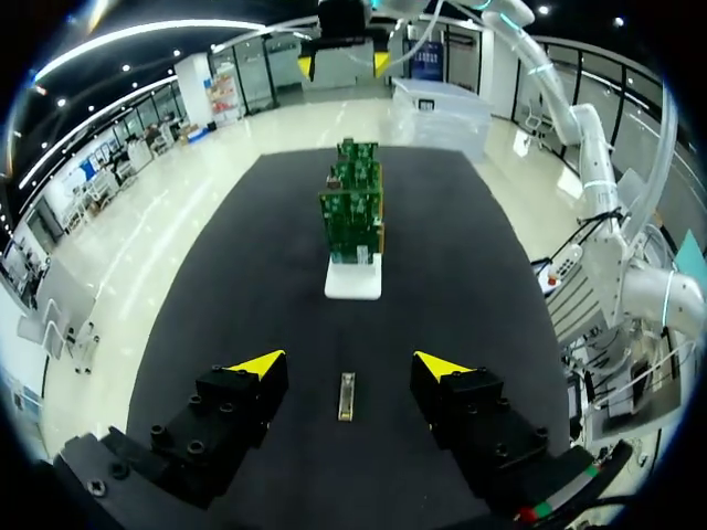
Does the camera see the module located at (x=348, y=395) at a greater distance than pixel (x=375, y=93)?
no
